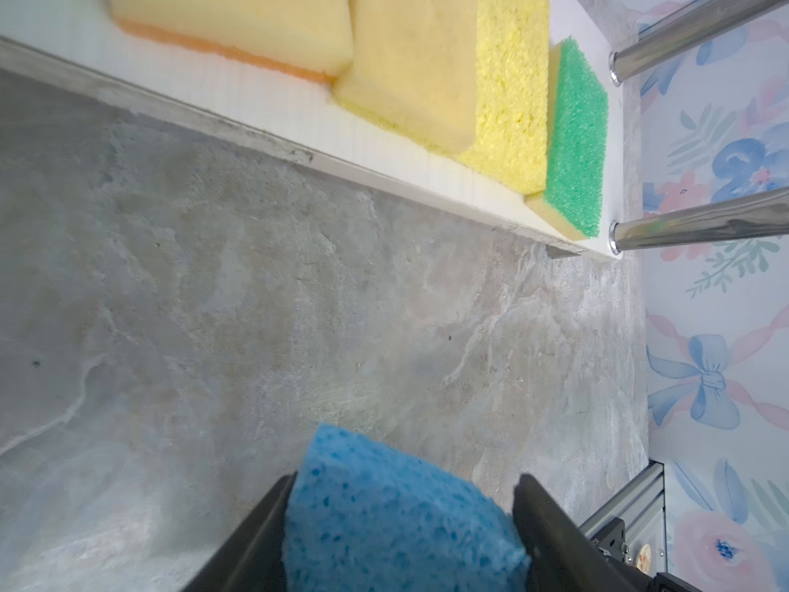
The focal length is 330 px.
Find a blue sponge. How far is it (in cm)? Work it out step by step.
Position in the image: (389, 524)
Opposite edges: (287, 508), (499, 508)
Size in the image = 499 − 287 = 212 px
Actual size ≈ 5.6 cm
Distance from the camera = focal length × actual size ÷ size in the image = 330 × 5.6 ÷ 212 = 8.7 cm
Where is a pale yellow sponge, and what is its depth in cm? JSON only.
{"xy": [406, 84], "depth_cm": 14.1}
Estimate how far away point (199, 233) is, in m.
0.167
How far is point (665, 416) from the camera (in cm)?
60.5
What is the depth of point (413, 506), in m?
0.081
